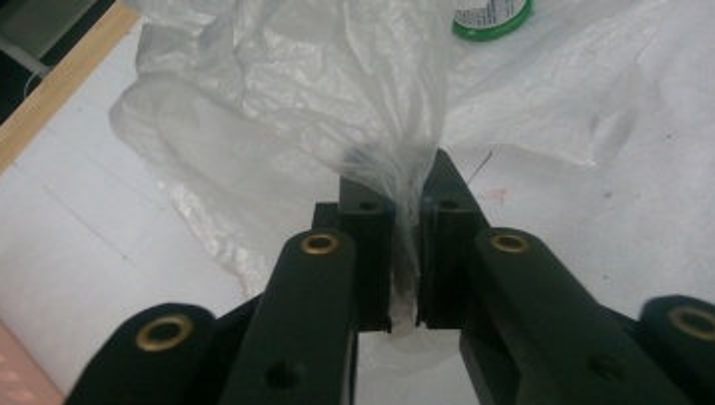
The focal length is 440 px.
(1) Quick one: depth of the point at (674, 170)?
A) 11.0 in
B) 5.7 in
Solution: B) 5.7 in
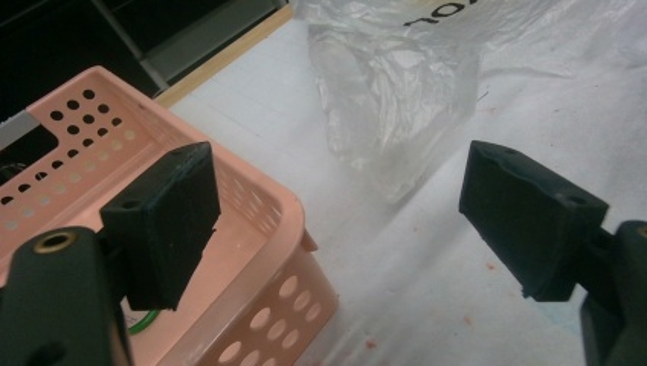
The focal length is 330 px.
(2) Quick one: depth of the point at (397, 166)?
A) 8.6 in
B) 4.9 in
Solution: A) 8.6 in
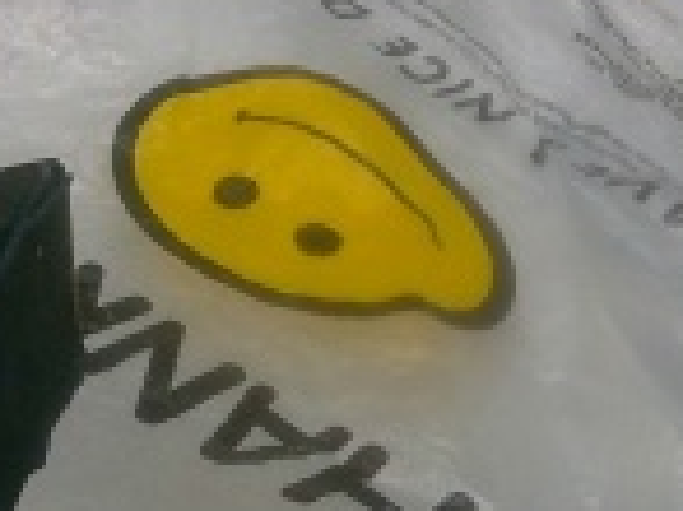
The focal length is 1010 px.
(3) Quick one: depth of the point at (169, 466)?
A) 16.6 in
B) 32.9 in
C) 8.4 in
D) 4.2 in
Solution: C) 8.4 in
